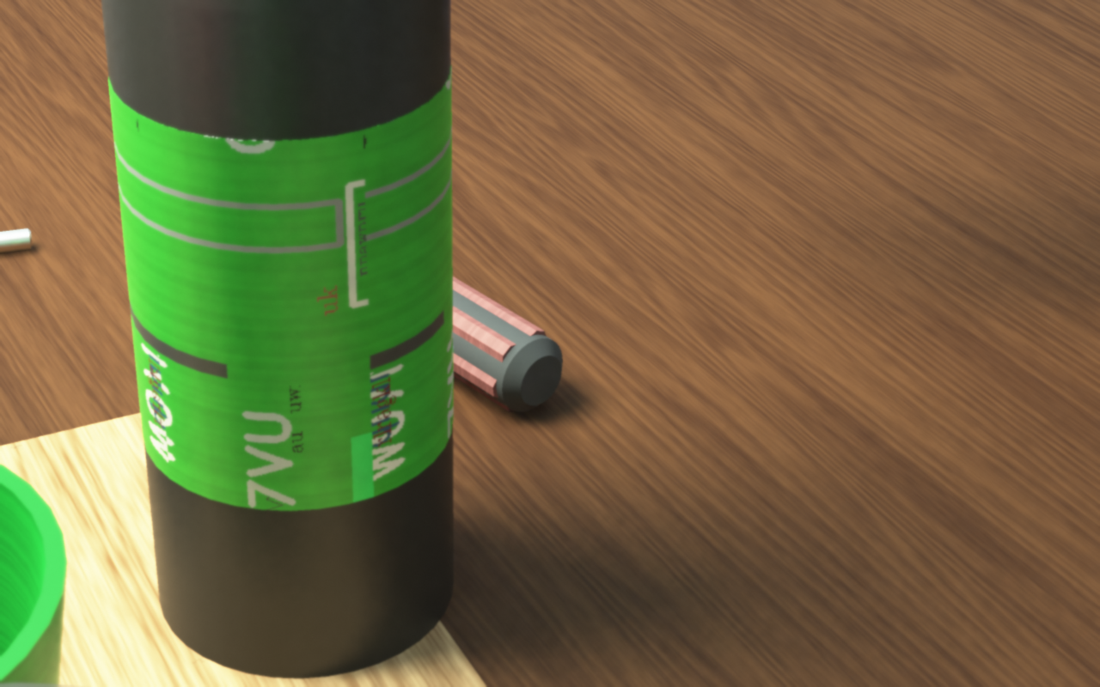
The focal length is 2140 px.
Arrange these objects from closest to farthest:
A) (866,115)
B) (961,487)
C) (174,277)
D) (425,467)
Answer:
(174,277) → (425,467) → (961,487) → (866,115)

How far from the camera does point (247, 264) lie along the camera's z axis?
36.6 centimetres

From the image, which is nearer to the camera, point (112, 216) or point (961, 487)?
point (961, 487)

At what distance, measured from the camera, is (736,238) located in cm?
57.0

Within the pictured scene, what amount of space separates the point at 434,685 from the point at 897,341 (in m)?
0.170

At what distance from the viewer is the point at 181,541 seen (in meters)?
0.407

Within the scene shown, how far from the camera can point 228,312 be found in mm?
372

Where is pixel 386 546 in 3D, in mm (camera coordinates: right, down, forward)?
(-31, 38, 405)

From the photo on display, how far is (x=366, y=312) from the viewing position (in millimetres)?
376

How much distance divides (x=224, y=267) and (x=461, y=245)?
0.200 meters

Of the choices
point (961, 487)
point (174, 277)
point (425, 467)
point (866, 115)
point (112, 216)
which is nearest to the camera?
point (174, 277)

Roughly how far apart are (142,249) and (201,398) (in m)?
0.029

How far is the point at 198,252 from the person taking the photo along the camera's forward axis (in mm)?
368

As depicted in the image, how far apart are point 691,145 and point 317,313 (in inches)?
10.38

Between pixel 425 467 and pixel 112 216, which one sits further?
pixel 112 216

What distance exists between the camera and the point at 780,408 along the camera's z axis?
0.500 metres

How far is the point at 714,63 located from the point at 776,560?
0.834 feet

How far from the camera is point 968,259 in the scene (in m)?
0.563

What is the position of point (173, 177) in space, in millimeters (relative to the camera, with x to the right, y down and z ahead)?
(-64, -28, 362)

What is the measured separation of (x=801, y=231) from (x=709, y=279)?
3.8cm

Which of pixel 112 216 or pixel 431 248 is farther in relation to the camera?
pixel 112 216

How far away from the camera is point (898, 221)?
22.83 inches

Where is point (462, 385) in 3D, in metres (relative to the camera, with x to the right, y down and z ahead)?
(-0.021, 0.010, 0.506)
